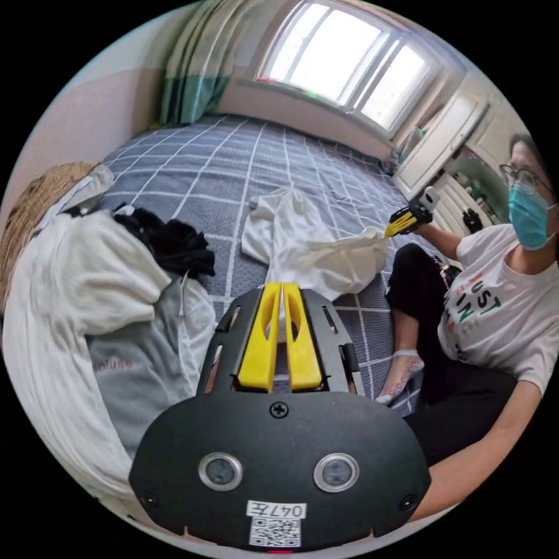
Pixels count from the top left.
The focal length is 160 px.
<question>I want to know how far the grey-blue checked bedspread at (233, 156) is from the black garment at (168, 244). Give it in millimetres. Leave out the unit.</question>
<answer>662</answer>
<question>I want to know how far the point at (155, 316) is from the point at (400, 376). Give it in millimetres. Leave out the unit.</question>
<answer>614</answer>
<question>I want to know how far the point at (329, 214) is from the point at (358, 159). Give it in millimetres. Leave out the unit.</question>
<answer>1509</answer>
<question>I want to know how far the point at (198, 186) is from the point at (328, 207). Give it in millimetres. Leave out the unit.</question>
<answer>554</answer>
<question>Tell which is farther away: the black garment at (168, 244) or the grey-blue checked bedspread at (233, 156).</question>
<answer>grey-blue checked bedspread</answer>
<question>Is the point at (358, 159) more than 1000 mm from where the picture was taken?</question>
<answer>yes</answer>
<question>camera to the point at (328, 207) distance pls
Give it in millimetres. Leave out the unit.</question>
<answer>689</answer>
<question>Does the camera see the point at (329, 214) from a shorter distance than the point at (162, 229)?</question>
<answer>no</answer>
